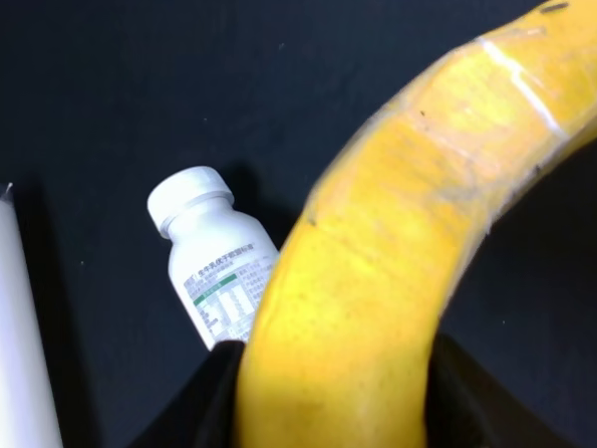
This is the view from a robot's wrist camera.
Q: is there a banana here
Yes or no?
A: Yes.
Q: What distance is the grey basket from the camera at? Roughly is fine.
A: Not in the image.
Q: How far is the spot at x=275, y=228 from where the picture was taken? Roughly is fine.
A: About 31 centimeters.
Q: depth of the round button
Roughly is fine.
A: Round button not visible.
